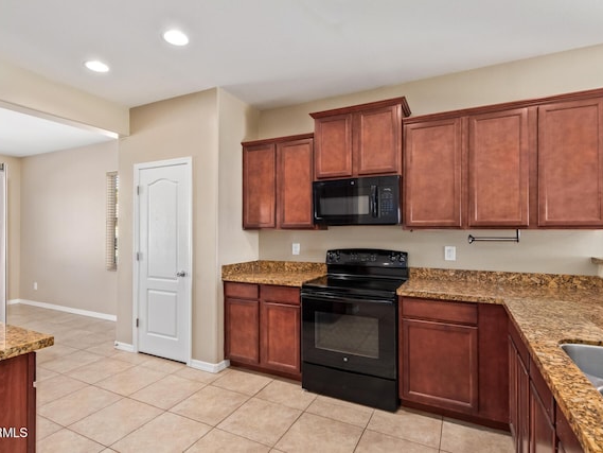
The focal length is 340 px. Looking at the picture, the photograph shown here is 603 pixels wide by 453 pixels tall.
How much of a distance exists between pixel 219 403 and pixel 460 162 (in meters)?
2.61

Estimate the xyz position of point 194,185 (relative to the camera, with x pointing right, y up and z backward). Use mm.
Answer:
(-1056, 407, -3354)

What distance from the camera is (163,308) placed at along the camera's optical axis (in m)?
3.51

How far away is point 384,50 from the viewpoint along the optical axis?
261 cm

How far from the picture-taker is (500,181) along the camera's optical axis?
2529 millimetres

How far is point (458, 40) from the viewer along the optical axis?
8.19ft

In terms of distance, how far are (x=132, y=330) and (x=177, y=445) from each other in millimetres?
1910

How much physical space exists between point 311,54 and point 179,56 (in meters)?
1.02

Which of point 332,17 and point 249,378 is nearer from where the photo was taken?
point 332,17

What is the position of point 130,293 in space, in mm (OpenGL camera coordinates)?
(-1877, -734, -3722)

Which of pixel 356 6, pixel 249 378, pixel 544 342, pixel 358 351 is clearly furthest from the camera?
pixel 249 378

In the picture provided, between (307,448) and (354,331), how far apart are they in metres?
0.85

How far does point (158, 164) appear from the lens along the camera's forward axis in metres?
3.54

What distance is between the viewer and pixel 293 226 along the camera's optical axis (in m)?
3.34

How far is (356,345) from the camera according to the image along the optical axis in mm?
2654

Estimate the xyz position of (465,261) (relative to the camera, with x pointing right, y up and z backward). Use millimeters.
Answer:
(1373, -293, -2924)

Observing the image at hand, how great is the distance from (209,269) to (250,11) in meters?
2.17

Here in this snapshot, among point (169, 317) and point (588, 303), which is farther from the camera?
point (169, 317)

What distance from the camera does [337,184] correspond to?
3021 millimetres

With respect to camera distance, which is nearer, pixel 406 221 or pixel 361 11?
pixel 361 11

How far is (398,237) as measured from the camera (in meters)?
3.18

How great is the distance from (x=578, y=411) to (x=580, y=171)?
6.55ft

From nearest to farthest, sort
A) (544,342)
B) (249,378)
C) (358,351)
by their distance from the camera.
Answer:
(544,342)
(358,351)
(249,378)
